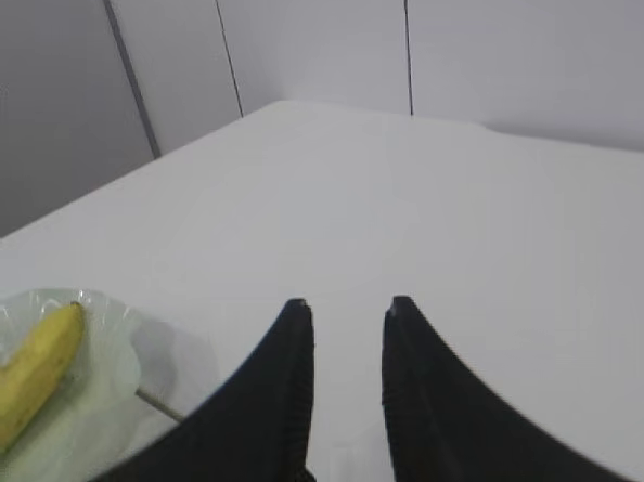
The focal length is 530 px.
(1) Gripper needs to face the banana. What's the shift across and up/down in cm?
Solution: left 23.3 and down 22.1
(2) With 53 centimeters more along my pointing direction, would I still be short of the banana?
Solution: no
